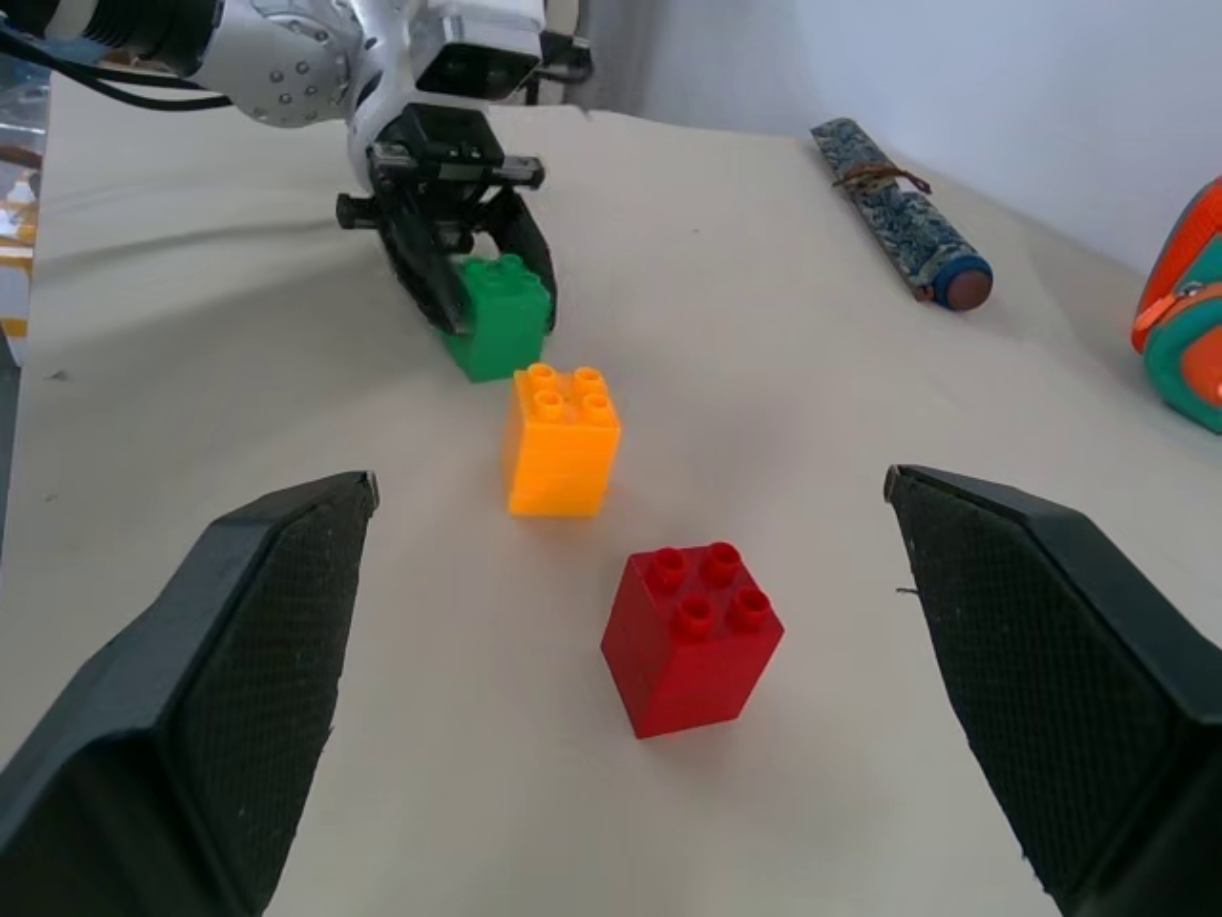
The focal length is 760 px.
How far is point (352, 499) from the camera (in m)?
0.10
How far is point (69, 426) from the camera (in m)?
0.25
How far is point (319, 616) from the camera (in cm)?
8.2
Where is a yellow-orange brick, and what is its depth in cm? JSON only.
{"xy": [562, 440], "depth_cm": 24.0}
